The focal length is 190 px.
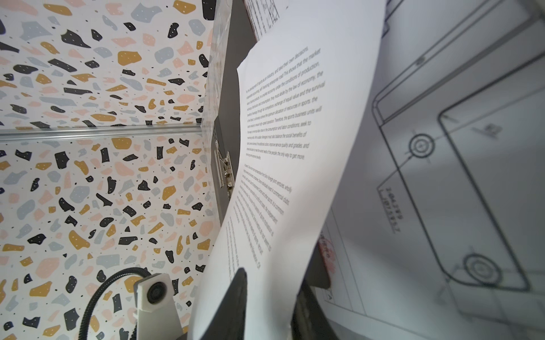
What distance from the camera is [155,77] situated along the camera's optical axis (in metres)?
0.537

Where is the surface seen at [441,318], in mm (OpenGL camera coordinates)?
(62, -50, -68)

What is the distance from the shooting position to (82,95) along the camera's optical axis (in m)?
0.544

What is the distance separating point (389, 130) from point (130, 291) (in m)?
0.921

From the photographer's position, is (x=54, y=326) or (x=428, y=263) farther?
(x=54, y=326)

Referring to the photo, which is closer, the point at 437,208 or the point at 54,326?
the point at 437,208

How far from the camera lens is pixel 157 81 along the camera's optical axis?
0.551 m

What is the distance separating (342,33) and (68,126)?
941 mm

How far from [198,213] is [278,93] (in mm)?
763

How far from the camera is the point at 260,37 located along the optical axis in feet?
0.599

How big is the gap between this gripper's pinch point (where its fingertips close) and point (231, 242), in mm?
76

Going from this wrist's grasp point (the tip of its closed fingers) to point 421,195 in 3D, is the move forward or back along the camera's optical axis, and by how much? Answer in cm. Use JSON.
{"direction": "back", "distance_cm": 2.5}

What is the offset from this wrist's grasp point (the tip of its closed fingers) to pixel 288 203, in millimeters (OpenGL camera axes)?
(12, 32, -13)

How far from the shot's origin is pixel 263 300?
0.092 m

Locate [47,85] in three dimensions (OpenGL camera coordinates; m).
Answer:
(-0.568, 0.199, -0.488)

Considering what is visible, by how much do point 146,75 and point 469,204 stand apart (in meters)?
0.659

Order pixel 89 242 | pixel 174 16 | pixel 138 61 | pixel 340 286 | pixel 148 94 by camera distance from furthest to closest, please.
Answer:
pixel 89 242
pixel 148 94
pixel 138 61
pixel 174 16
pixel 340 286

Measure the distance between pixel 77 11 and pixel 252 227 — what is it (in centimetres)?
50.0

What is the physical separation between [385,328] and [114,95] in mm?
761

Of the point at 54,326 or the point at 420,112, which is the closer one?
the point at 420,112

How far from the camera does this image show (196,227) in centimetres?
79.3

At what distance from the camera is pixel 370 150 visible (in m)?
0.087

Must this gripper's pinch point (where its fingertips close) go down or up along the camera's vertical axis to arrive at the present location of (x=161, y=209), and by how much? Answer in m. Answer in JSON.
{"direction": "down", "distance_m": 0.103}

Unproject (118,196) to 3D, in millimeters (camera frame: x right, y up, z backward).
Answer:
(-568, -100, -720)

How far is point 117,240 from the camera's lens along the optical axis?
0.697 meters

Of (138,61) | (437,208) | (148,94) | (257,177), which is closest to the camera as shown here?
(437,208)

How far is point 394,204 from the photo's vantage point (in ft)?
0.260
